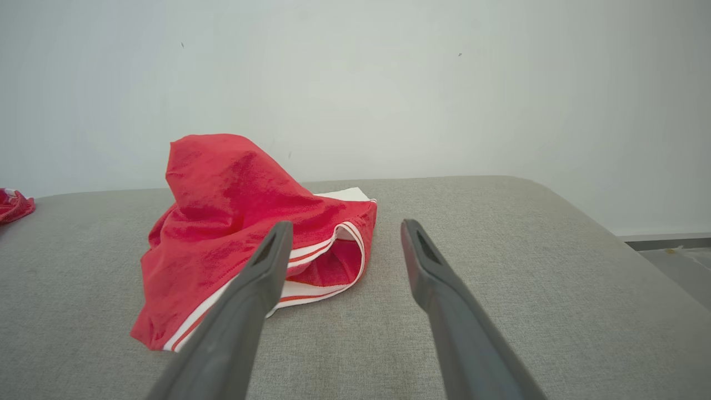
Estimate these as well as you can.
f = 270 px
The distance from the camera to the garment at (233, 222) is 23.2 centimetres.
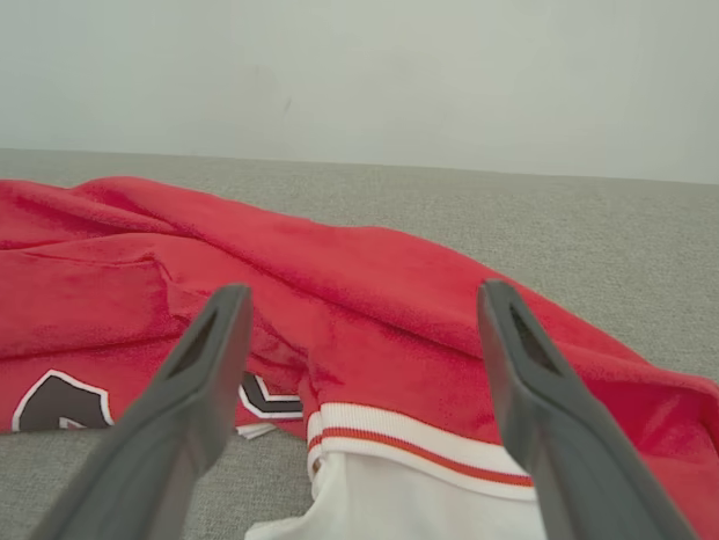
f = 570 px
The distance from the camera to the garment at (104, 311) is 24.2 centimetres.
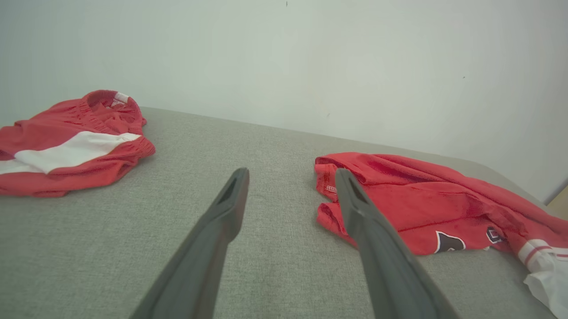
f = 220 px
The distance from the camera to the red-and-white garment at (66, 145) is 23.1 centimetres.
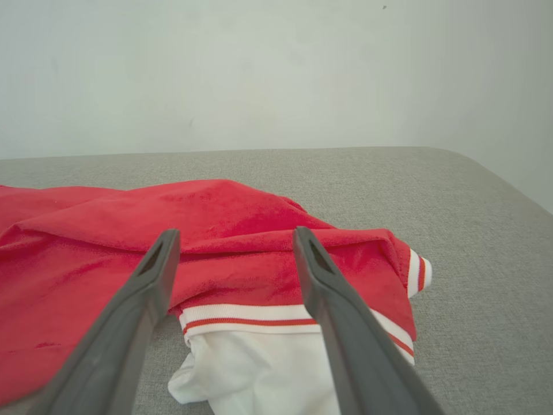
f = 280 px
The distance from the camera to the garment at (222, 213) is 22.5 centimetres.
